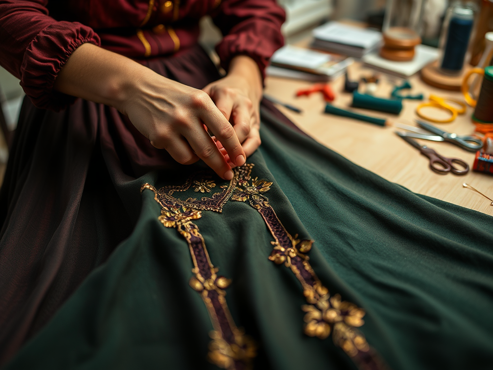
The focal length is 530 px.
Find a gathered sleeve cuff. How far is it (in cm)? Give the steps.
Location: (52, 61)
Edges: (32, 102), (71, 22)
Apparent span = sqrt((71 - 32)^2 + (102 - 22)^2) = 89 px
Real span: about 11.9 cm
Depth = focal length * real span / apparent span = 530 * 11.9 / 89 = 70.9 cm
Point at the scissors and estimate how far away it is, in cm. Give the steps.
Location: (441, 136)
Edges: (394, 124), (481, 146)
Apparent span = sqrt((481 - 394)^2 + (146 - 124)^2) = 90 px
Real span: about 14.8 cm
Depth = focal length * real span / apparent span = 530 * 14.8 / 90 = 87.2 cm
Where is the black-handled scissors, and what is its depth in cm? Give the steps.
Location: (438, 159)
Edges: (395, 132), (465, 173)
Apparent span = sqrt((465 - 395)^2 + (173 - 132)^2) = 81 px
Real span: about 12.6 cm
Depth = focal length * real span / apparent span = 530 * 12.6 / 81 = 82.4 cm
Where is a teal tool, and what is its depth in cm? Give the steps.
Location: (354, 115)
Edges: (325, 108), (387, 124)
Apparent span = sqrt((387 - 325)^2 + (124 - 108)^2) = 64 px
Real span: about 11.5 cm
Depth = focal length * real span / apparent span = 530 * 11.5 / 64 = 95.2 cm
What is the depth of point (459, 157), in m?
0.838
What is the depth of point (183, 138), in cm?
71.2
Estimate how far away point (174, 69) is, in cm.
84.9
